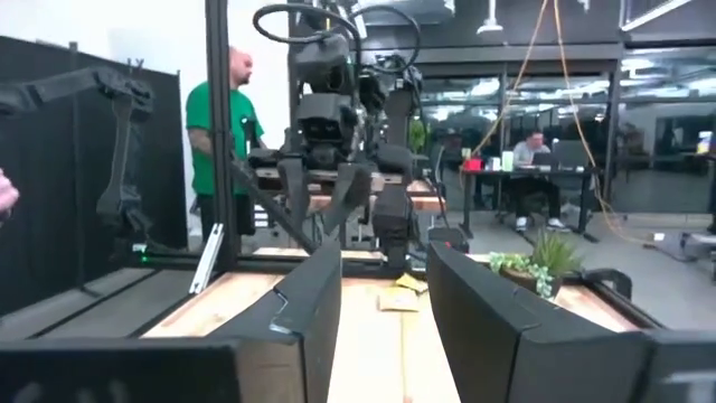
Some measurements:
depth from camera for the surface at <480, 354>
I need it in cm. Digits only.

7.3

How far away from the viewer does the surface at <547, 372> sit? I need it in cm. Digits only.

5.2

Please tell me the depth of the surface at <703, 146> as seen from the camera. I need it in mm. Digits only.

3276

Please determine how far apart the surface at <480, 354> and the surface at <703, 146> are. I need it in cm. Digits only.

452.0

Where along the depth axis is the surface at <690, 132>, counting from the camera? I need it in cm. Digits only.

386.6

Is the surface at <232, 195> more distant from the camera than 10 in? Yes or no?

Yes

